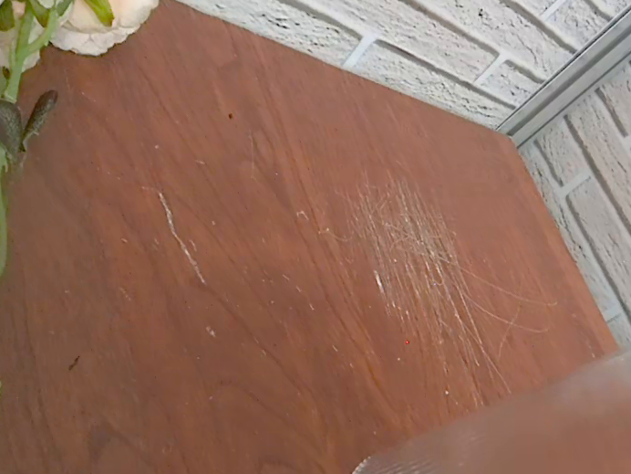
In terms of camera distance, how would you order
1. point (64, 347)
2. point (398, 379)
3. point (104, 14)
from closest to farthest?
point (64, 347) → point (104, 14) → point (398, 379)

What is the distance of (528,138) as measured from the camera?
2.493 feet

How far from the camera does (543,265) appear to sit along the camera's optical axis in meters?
0.60

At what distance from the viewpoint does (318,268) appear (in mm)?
383

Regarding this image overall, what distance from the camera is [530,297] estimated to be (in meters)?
0.54

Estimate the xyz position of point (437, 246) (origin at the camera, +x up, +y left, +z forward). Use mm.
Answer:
(-9, -100, 486)

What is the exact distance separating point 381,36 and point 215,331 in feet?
1.20

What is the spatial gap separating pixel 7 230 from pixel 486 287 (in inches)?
14.14

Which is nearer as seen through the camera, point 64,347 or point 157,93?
point 64,347

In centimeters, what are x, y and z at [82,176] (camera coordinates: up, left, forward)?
(2.6, 10.9, 31.0)

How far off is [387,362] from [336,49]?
0.30 m

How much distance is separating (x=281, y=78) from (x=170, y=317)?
23.0cm

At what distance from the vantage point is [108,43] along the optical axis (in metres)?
0.36

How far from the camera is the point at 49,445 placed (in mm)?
235

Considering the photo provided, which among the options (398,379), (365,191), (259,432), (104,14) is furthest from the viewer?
(365,191)

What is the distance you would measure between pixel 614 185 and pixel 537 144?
0.12 metres

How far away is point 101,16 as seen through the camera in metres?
0.34

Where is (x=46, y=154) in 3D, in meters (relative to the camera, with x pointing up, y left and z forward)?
(0.035, 0.124, 0.305)

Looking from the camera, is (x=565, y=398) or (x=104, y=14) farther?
(x=104, y=14)

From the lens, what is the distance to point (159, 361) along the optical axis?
0.923 feet

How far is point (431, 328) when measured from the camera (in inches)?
16.64

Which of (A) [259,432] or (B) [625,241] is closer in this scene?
(A) [259,432]

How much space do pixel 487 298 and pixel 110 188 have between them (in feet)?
1.01
